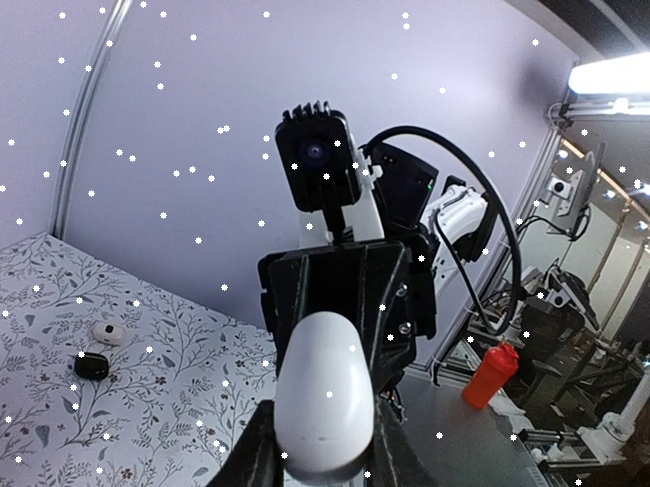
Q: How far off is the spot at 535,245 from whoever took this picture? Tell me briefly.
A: Roughly 77.4 centimetres from the viewpoint.
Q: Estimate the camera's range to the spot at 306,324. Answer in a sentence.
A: I'd estimate 9.8 centimetres.
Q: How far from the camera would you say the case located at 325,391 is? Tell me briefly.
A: Around 7.0 centimetres.
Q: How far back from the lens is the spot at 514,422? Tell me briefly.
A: Estimated at 70.9 centimetres.
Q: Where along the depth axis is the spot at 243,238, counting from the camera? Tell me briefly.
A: 72.6 centimetres or so.
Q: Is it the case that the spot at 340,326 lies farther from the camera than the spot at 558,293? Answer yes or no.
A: No.
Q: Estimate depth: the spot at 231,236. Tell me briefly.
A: Roughly 72.3 centimetres.
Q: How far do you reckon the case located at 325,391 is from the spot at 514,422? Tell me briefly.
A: Around 92.0 centimetres, point to point.
